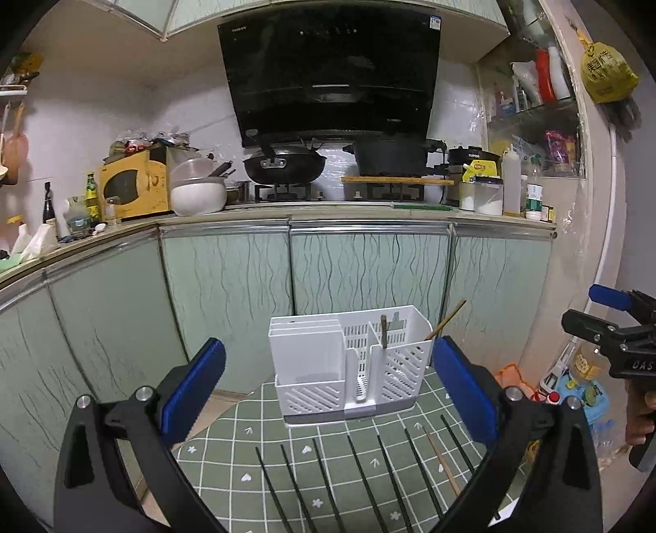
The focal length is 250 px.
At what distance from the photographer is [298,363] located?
356 millimetres

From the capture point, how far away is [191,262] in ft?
2.35

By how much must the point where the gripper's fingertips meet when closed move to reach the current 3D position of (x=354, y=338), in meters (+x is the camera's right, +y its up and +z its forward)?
(0.046, -0.078, 0.289)

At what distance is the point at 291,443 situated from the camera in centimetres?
34.2

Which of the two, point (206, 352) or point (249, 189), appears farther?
point (249, 189)

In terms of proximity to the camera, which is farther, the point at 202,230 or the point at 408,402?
the point at 202,230

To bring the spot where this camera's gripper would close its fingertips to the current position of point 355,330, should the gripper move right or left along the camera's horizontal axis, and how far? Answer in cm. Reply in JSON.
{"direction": "right", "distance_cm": 4.7}

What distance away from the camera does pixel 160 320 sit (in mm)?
711

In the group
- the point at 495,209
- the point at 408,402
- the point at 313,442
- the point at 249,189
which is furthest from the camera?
the point at 249,189

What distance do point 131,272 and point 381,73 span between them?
1154 millimetres

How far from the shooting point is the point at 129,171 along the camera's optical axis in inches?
30.49

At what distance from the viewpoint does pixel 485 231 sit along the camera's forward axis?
0.62 meters

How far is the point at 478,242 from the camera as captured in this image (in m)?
0.63

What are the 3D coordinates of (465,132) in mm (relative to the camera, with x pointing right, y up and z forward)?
(719, 726, 1023)

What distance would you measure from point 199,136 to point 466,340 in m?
1.57

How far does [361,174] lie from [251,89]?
2.056 feet

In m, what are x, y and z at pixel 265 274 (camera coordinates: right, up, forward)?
(-0.178, -0.009, 0.714)

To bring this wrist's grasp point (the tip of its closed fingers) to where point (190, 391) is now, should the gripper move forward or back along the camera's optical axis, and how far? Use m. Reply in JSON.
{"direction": "back", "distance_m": 0.057}

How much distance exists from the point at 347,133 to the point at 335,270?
74.3 centimetres

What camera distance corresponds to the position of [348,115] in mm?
975

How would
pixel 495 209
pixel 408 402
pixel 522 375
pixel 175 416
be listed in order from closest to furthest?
pixel 175 416 < pixel 408 402 < pixel 495 209 < pixel 522 375

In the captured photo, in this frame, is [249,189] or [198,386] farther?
[249,189]

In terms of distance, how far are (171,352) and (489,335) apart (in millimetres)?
1124

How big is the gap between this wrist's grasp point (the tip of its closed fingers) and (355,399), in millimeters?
303

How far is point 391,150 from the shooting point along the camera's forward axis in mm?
790

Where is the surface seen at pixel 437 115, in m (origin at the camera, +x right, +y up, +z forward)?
(0.558, 0.793, 1.016)

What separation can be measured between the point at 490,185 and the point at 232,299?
2.945 feet
